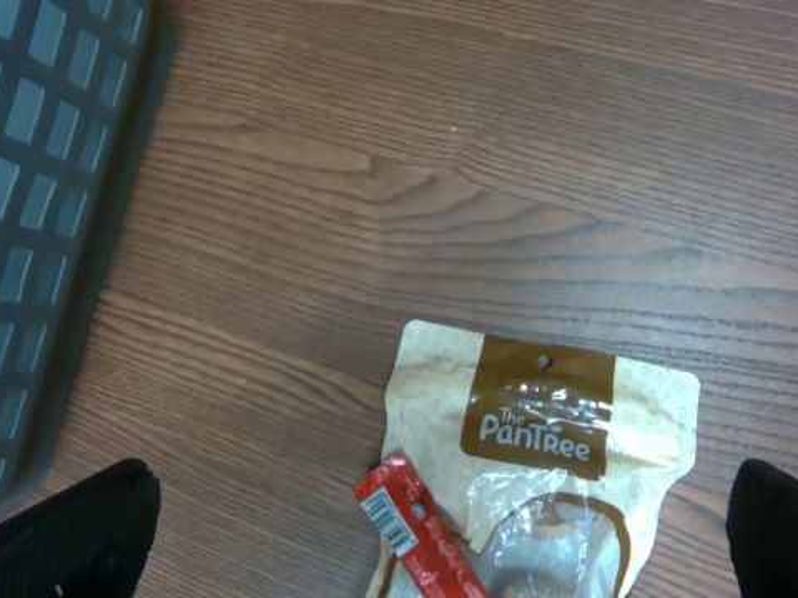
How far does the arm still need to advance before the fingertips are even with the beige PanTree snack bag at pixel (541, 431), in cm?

Roughly 15 cm.

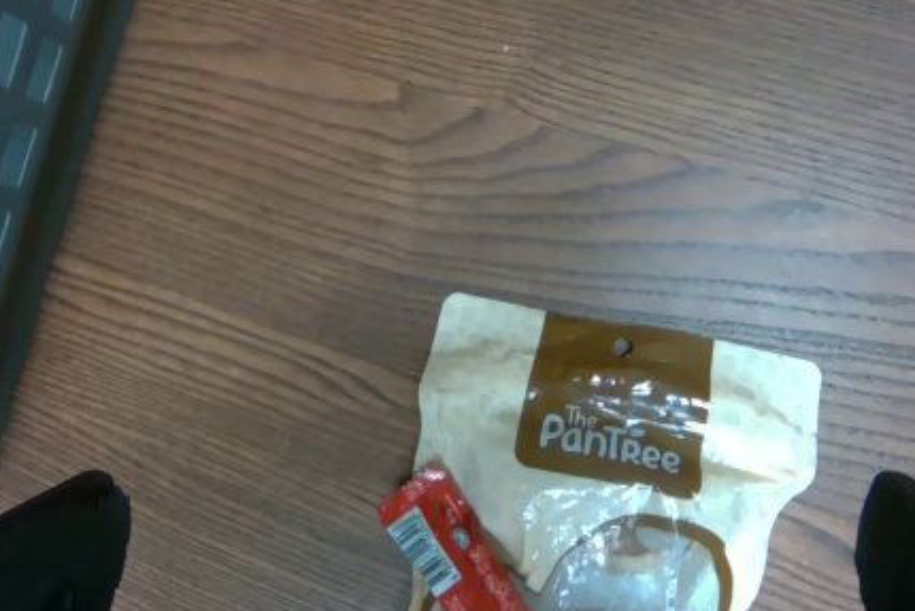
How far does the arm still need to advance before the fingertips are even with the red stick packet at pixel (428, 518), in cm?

Roughly 13 cm.

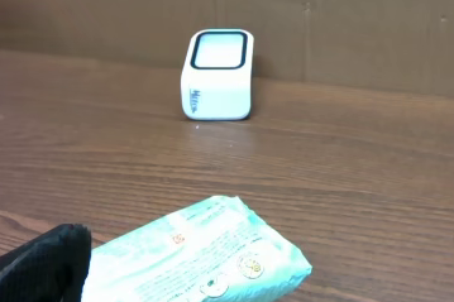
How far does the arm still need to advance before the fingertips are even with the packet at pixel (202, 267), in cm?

Roughly 7 cm.

